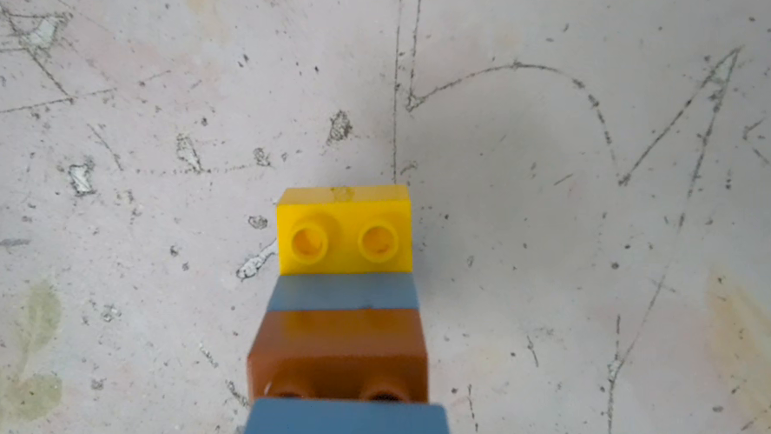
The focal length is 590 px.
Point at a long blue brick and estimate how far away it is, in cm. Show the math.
Pixel: (299, 290)
Edges: (272, 292), (416, 290)
Size in pixels = √((416 - 272)² + (292 - 290)²) = 144 px
Actual size ≈ 3.1 cm
Distance from the camera = focal length × actual size / size in pixels = 590 × 3.1 / 144 = 12.7 cm
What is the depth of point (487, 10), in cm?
18.0
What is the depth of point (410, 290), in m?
0.126
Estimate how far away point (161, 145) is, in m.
0.194
